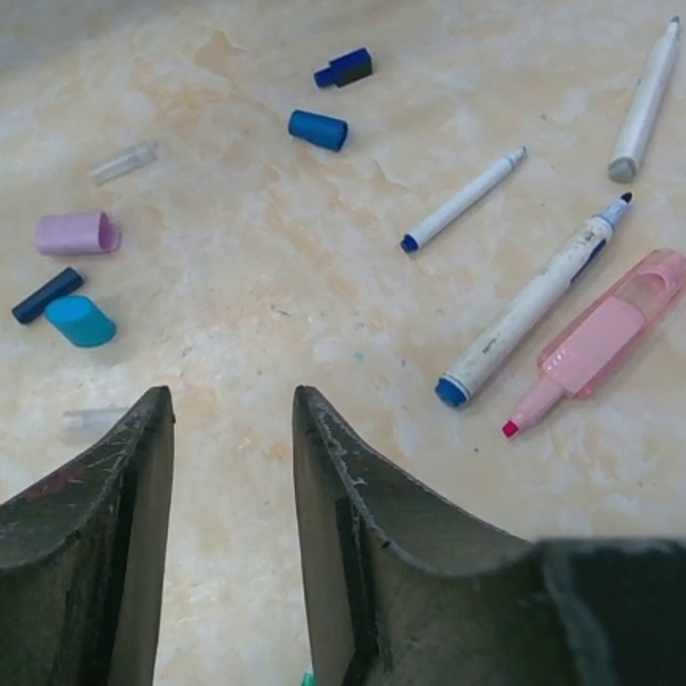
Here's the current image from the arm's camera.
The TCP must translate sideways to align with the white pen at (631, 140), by 19.3 cm right.
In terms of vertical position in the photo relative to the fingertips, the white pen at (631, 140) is further up.
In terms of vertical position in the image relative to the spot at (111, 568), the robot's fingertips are further up.
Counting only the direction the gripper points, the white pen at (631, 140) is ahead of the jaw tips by 20.2 cm.
